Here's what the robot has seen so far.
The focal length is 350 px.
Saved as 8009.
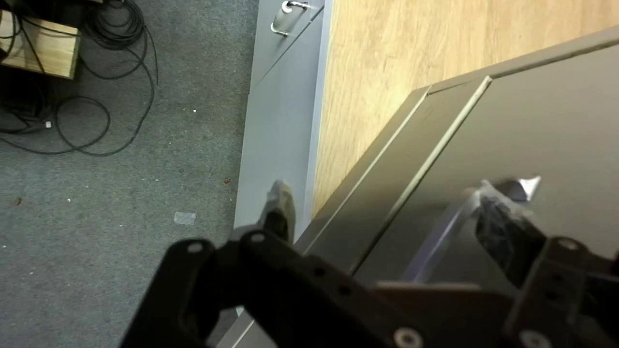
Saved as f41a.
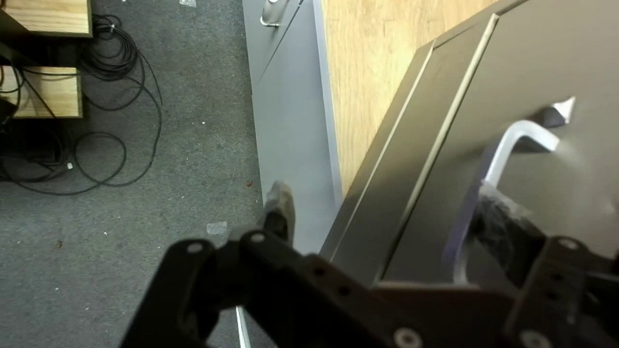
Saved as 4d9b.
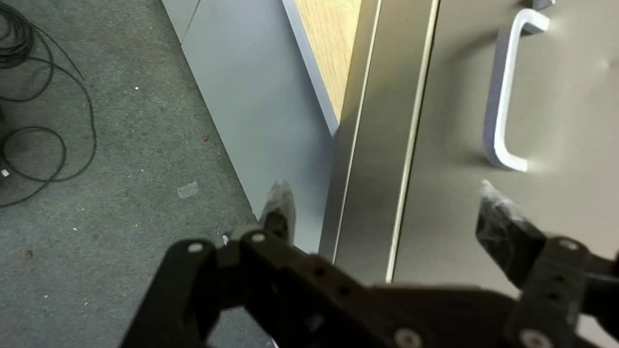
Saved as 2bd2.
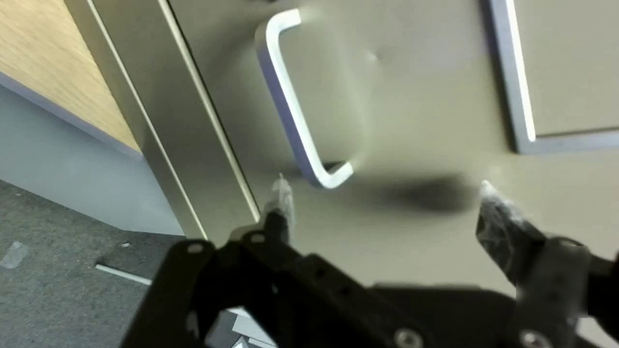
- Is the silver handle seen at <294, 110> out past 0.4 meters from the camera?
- no
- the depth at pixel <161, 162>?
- 0.310 meters
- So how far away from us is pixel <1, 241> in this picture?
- 0.892 meters
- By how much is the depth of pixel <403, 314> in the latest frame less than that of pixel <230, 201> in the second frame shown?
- 1.076 meters
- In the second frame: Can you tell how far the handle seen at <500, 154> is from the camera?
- 0.166 meters
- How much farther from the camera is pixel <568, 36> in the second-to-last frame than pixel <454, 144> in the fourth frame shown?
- 0.029 meters
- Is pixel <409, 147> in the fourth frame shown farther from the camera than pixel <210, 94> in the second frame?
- no
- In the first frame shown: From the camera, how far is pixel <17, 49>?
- 0.931 meters
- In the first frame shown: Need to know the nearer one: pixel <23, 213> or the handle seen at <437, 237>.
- the handle seen at <437, 237>
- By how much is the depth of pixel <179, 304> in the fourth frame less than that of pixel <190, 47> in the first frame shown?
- 1.042 meters
